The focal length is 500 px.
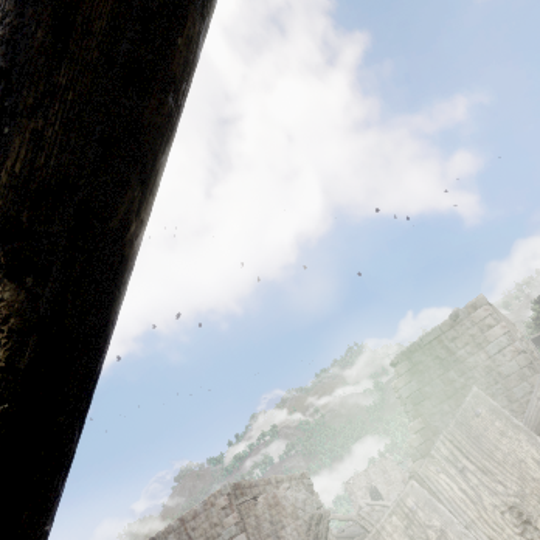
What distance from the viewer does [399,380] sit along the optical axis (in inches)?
697

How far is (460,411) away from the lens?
1150 mm

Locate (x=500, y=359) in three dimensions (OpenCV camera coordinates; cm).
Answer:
(788, 308, 1573)

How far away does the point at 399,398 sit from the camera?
71.1 feet

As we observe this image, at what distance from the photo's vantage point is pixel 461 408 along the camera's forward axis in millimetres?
1152

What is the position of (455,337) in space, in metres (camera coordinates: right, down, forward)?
(6.72, 2.48, 16.90)

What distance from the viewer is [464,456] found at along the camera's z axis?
1095 millimetres

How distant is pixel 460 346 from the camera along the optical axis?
1671 cm

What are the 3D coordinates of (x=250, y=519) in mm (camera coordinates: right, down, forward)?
(-701, 10417, 19948)

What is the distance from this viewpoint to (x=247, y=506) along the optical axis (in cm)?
2024

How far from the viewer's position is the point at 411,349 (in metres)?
17.8

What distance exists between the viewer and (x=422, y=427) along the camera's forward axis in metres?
16.7

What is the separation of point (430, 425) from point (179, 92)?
17.4 metres
